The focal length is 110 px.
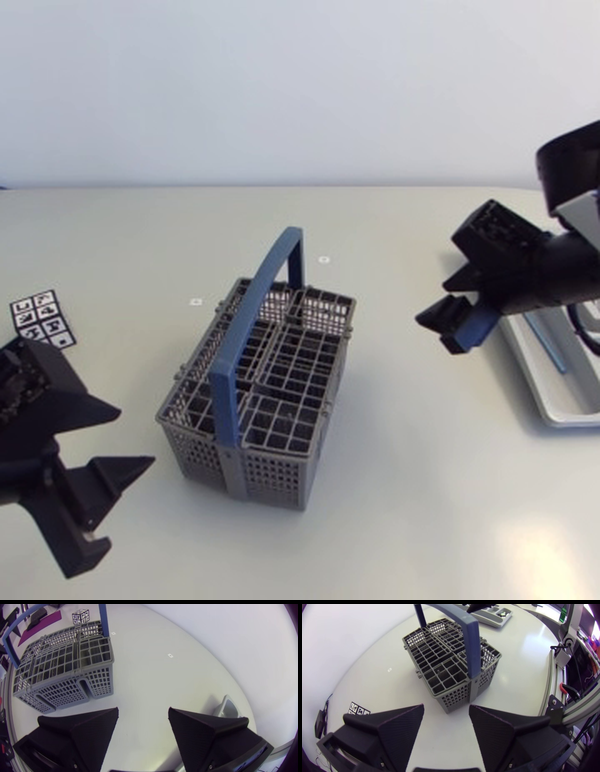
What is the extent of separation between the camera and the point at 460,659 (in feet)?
0.607

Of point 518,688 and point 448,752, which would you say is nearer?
point 448,752

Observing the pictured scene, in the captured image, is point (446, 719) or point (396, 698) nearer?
point (446, 719)

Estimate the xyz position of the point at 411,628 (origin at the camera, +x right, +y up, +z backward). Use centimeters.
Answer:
(-20.2, 29.8, -53.5)

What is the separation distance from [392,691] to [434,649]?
0.697 ft

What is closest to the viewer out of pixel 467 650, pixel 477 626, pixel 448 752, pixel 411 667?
pixel 477 626

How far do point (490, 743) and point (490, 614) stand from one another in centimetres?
57.1

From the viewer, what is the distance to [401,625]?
605 mm

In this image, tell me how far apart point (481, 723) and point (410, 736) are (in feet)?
0.185

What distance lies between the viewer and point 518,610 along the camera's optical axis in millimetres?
545

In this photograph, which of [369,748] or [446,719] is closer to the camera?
[369,748]

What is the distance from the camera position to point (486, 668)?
17.7 cm

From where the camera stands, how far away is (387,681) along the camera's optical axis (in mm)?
349

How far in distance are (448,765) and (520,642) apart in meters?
0.498

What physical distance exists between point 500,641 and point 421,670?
0.344m

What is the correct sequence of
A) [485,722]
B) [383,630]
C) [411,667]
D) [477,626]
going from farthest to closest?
1. [383,630]
2. [411,667]
3. [477,626]
4. [485,722]

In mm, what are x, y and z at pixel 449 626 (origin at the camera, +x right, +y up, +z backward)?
(7, 140, -251)

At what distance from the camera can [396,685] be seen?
33.0 centimetres

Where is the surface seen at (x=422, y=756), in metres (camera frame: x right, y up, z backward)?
(-0.058, -0.186, -0.203)

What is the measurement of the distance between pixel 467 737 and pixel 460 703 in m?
0.084

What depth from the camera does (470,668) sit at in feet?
0.485

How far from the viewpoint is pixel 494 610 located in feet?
1.631

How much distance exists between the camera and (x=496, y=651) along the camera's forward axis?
0.181 metres
